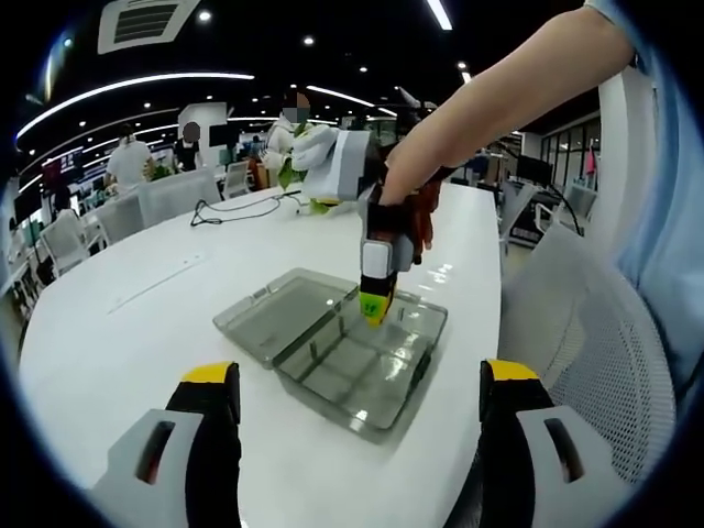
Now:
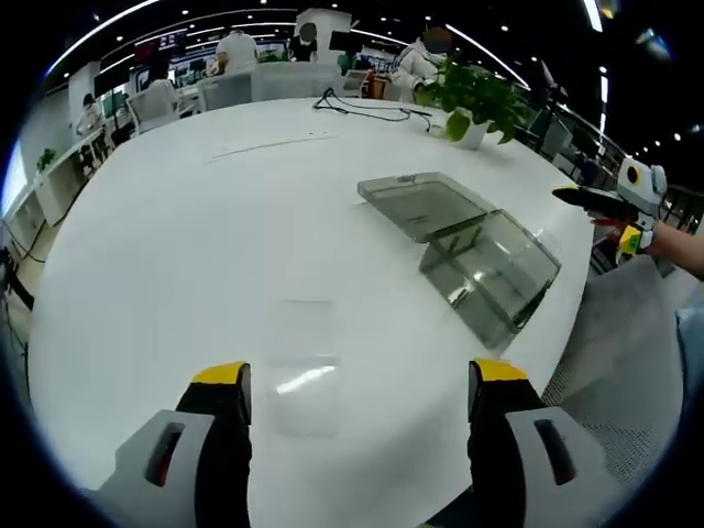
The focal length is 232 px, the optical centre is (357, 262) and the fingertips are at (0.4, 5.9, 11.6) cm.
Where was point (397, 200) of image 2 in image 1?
[250, 324]
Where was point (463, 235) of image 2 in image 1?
[321, 337]
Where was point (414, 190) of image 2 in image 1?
[270, 302]
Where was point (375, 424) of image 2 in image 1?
out of view
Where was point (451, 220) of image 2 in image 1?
[300, 330]
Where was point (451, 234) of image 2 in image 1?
[303, 345]
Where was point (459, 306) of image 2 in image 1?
[339, 410]
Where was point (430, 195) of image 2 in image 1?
[287, 300]
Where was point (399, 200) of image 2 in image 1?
[252, 323]
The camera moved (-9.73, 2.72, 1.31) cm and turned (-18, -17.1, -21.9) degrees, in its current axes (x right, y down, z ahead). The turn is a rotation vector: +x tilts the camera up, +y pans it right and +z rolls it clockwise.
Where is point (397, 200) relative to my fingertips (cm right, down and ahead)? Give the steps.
Same point in image 1: (250, 324)
Lens distortion: too large to triangulate
Depth by eye ≈ 26.3 cm
Right of the camera ≈ 4.7 cm
Down from the camera ≈ -7.2 cm
Offset = (right, down, depth) - fingertips = (4.7, -7.2, 26.3) - (0.4, 5.9, 11.6) = (4.3, -13.1, 14.7) cm
Between the fingers? no
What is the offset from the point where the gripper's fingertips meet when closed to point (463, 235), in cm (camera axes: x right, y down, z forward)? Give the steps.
Same point in image 1: (321, 337)
Lens distortion: too large to triangulate
Depth by eye ≈ 24.4 cm
Right of the camera ≈ 12.0 cm
Down from the camera ≈ -3.0 cm
Offset = (right, down, depth) - fingertips = (12.0, -3.0, 24.4) - (0.4, 5.9, 11.6) = (11.6, -8.9, 12.8) cm
Between the fingers? no
